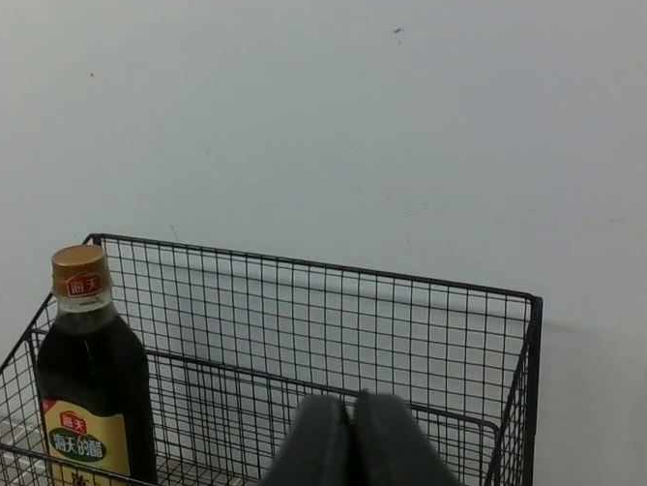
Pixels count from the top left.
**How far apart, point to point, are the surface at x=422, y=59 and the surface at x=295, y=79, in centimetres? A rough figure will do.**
Close to 10 centimetres.

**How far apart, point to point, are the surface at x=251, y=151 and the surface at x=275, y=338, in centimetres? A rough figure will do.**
Close to 16 centimetres.

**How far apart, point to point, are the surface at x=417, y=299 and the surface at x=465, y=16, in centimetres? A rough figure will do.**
Close to 21 centimetres.

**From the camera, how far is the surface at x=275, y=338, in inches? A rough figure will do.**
Its depth is about 29 inches.

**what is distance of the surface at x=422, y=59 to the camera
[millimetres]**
About 593 millimetres from the camera.

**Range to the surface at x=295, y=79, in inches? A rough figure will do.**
I'd estimate 25 inches.

